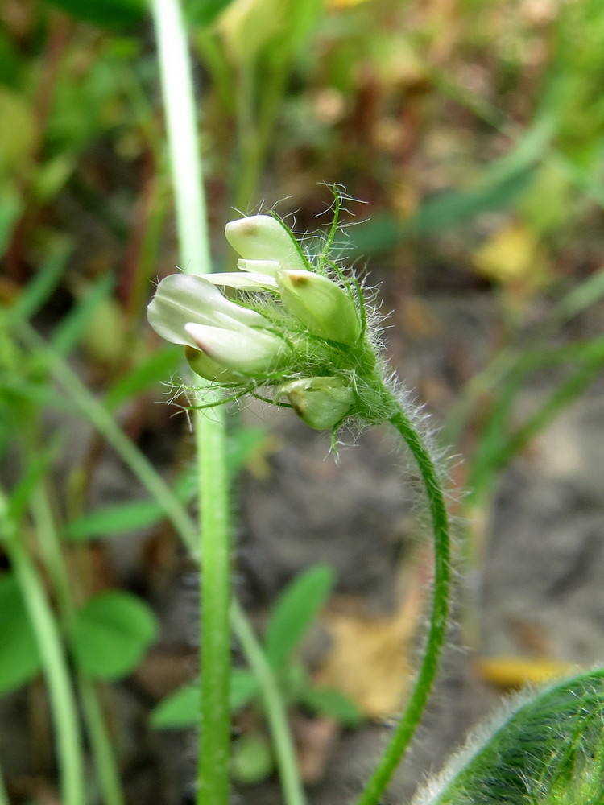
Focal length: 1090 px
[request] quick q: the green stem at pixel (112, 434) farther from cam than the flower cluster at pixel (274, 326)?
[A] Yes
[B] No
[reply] A
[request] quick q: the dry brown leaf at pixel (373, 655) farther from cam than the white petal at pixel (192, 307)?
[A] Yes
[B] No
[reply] A
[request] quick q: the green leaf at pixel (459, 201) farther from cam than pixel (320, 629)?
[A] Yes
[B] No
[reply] A
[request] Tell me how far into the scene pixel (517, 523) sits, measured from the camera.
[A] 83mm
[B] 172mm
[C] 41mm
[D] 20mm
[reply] B
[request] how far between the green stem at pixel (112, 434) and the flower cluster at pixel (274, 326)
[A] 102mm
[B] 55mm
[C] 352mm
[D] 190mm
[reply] B
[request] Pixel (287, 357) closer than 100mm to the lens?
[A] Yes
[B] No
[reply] A
